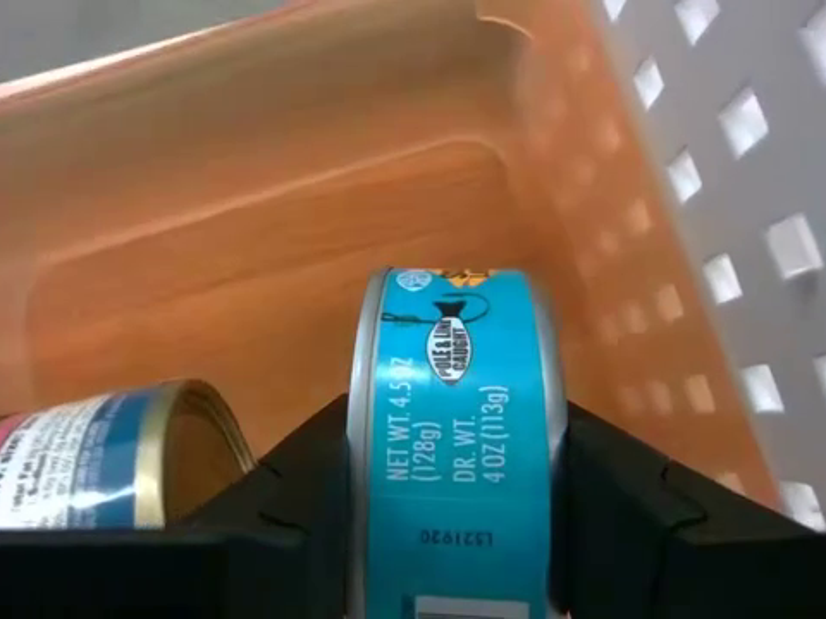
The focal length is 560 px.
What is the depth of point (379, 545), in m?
0.082
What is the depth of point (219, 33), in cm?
12.6
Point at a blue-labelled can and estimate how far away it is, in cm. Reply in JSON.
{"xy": [446, 413], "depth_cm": 8.5}
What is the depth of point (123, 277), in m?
0.181
